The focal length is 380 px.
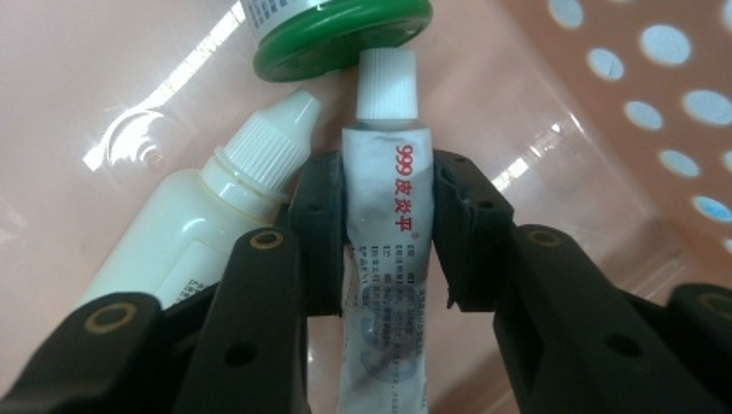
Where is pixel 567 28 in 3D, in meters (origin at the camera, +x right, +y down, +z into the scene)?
(0.047, -0.041, 0.086)

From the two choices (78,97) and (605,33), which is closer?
(605,33)

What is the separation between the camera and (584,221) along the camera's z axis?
0.364 feet

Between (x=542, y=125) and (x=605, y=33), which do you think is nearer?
(x=605, y=33)

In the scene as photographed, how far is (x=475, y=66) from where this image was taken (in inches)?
3.98

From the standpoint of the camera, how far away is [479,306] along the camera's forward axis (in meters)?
0.084

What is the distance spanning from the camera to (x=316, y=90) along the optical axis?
97mm

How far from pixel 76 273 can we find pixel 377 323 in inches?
3.54

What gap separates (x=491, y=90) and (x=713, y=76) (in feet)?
0.151

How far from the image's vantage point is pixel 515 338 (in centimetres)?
7.3

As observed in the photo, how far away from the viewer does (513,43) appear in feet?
0.327

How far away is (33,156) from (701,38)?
0.155 meters

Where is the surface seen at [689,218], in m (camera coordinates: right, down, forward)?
(0.089, 0.003, 0.102)

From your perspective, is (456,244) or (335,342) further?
(335,342)

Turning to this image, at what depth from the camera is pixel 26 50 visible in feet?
0.320

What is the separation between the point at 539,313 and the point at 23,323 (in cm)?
14.2

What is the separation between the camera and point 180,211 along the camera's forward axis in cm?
9.5

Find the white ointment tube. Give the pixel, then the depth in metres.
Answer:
[384, 250], 0.092 metres
